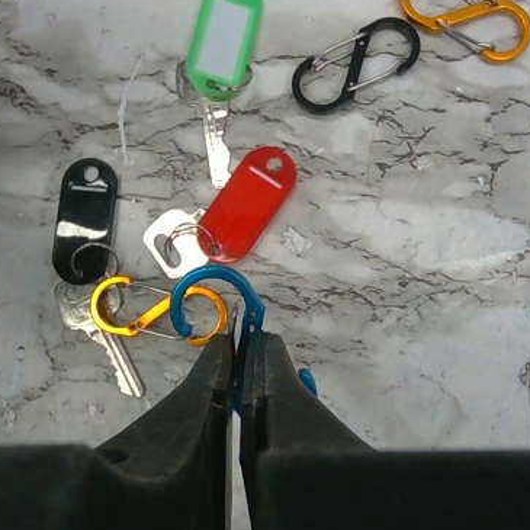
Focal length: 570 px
**Question:** In this picture, how far from the camera is the orange clip seen at [141, 307]? Tell me briefly.
**Answer:** I'd estimate 219 millimetres.

**Question:** In this picture, how far from the camera is the black-tagged key seen at [83, 221]? Tell me briefly.
**Answer:** I'd estimate 217 millimetres.

**Question:** In this picture, how far from the camera is the green-tagged key seen at [222, 38]? Tell me briefly.
**Answer:** I'd estimate 212 millimetres.

**Question:** Guess the length of the black-tagged key seen at [83, 221]. Tell me briefly.
**Answer:** My estimate is 48 millimetres.

